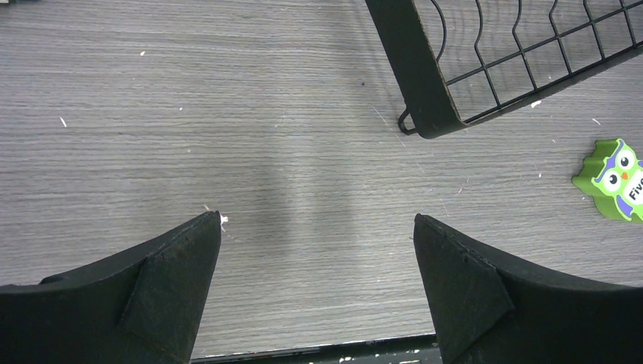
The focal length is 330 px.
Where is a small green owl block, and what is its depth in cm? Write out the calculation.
Pixel: (608, 180)
Opposite edges: (607, 140), (607, 217)
Span in the image = 217 − 140 = 77 px
Physical span ≈ 6.7 cm
Depth = focal length × physical span / span in the image = 330 × 6.7 / 77 = 28.7 cm
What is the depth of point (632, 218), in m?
0.278
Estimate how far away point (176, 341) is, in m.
0.105
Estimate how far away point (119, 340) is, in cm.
7.6
